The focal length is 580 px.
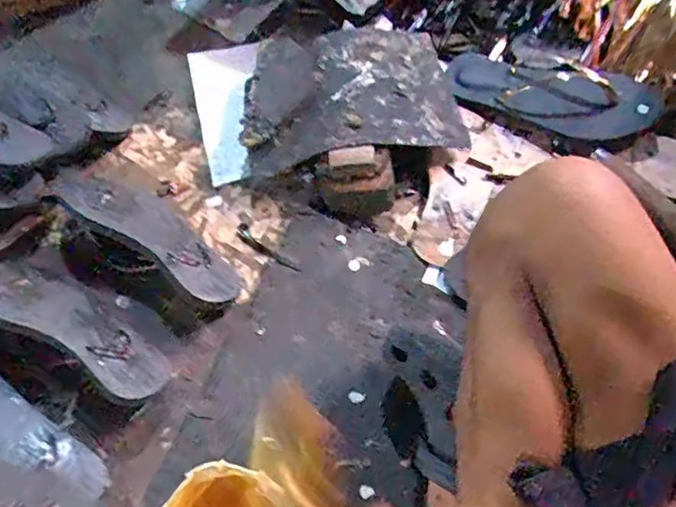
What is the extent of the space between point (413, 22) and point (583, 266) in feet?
1.70

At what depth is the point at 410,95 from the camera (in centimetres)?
69.6

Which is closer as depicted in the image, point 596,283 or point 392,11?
point 596,283

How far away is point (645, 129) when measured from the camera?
2.284ft

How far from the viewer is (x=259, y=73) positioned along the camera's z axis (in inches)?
28.30

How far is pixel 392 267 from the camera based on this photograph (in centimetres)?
62.8

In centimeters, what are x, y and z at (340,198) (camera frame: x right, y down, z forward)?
(0.3, -6.2, 65.7)

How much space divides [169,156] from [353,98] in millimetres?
243

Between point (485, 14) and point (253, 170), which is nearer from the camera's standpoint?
point (253, 170)

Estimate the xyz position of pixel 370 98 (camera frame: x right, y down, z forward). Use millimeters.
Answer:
(38, -179, 675)

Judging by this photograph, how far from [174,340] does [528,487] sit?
0.37 meters

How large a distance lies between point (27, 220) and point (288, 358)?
33.1 cm

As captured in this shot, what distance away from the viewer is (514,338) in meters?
0.43

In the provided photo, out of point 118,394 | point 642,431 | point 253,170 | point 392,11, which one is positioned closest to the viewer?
point 642,431

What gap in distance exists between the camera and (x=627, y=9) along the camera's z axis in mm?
744

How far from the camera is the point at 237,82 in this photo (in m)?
0.77

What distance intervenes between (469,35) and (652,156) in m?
0.29

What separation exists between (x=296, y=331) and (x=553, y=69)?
442 mm

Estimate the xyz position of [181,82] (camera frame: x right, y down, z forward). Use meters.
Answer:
(-0.212, -0.232, 0.790)

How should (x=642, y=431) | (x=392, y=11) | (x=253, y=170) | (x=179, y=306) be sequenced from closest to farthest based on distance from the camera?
(x=642, y=431) < (x=179, y=306) < (x=253, y=170) < (x=392, y=11)

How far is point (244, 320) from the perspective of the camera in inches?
23.89

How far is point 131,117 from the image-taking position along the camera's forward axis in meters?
0.76

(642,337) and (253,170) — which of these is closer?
(642,337)
